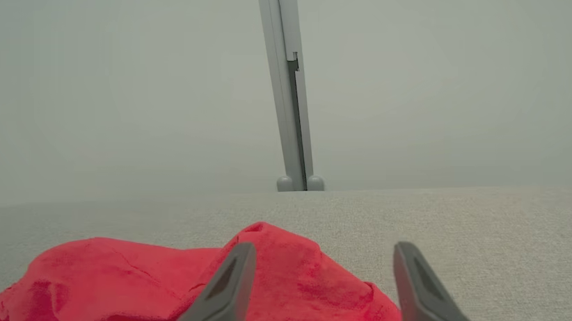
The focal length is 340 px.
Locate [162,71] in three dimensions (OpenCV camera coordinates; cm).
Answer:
(-25.1, -17.8, 76.6)

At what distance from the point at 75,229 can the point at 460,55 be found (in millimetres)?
679

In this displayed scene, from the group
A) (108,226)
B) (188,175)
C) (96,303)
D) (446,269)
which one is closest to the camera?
(96,303)

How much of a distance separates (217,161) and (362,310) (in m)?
0.65

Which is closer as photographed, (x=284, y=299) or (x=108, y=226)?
(x=284, y=299)

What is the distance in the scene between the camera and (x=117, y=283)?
0.25 meters

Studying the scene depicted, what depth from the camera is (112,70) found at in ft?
2.57

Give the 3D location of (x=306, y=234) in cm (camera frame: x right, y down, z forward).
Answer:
(2.1, 8.0, 36.2)

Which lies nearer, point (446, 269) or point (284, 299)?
point (284, 299)

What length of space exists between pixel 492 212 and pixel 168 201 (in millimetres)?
422

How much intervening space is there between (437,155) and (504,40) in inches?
9.43

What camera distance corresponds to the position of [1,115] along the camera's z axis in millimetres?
875

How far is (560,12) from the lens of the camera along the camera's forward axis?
58.2 centimetres

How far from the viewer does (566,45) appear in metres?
0.60

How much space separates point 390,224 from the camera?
36.5cm

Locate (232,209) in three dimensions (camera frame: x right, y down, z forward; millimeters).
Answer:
(-69, 64, 444)

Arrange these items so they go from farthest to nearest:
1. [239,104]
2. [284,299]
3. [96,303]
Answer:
[239,104], [96,303], [284,299]

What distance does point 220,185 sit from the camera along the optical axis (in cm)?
85.7

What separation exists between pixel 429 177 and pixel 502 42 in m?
0.29

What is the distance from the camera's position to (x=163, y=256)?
27.9 cm

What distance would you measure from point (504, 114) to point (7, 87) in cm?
107.0

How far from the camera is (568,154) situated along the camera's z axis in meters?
0.67

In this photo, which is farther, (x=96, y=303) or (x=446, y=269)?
(x=446, y=269)
